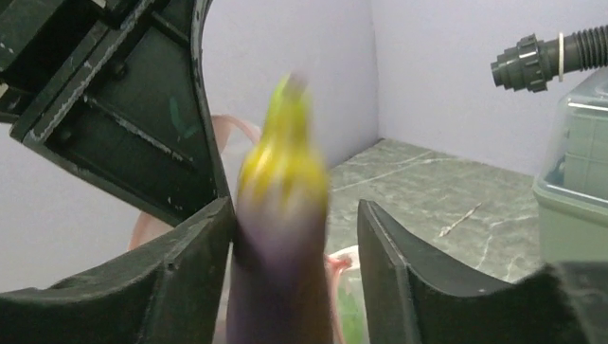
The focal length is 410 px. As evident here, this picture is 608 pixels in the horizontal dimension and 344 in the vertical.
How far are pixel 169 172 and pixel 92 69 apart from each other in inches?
1.82

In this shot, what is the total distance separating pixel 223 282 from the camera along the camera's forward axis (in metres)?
0.128

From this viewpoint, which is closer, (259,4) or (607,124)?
(607,124)

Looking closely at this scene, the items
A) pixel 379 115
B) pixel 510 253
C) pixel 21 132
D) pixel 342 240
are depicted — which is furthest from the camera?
pixel 379 115

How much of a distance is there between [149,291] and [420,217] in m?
0.586

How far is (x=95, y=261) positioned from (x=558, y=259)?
60.1 cm

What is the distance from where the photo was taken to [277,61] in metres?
0.688

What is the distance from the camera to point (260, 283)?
0.128 meters

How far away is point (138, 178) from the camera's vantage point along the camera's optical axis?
0.159 m

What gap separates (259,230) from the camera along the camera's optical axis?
0.125 meters

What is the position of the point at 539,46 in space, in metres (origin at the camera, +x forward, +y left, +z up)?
(0.460, -0.271, 0.144)

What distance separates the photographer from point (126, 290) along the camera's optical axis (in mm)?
67

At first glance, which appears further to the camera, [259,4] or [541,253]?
[259,4]

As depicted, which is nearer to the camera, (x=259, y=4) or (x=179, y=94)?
(x=179, y=94)

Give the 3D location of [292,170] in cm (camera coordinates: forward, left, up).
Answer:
(12.2, 0.3, 0.1)

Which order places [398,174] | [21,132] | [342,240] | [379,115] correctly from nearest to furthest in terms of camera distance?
[21,132] → [342,240] → [398,174] → [379,115]

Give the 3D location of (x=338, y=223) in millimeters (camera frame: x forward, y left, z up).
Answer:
(641, -54, -79)

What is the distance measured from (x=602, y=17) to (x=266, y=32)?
0.472 m

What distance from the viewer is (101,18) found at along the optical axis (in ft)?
0.446

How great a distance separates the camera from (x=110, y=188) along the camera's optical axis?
150 mm

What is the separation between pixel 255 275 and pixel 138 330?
6.2cm

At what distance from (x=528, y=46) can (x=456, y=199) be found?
0.263 meters

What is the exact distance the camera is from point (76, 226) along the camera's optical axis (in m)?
0.558
